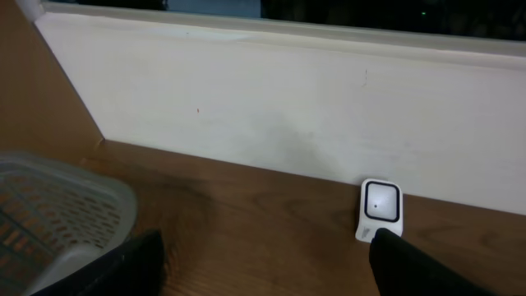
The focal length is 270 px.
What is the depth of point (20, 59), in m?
0.567
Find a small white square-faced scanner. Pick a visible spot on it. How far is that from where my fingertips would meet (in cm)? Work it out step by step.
Where the fingertips would meet: at (262, 242), depth ≈ 9.5 cm
Small white square-faced scanner: at (380, 196), depth ≈ 58.4 cm
Forward = object depth - fingertip depth = 58.4 - 9.5 = 48.9 cm
Right of the fingertips ≈ 25.5 cm
Down from the fingertips ≈ 7.3 cm
Distance = √(forward² + right² + down²) = √(48.9² + 25.5² + 7.3²) = 55.6 cm
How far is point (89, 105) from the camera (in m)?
0.736
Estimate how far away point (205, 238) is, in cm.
60.5
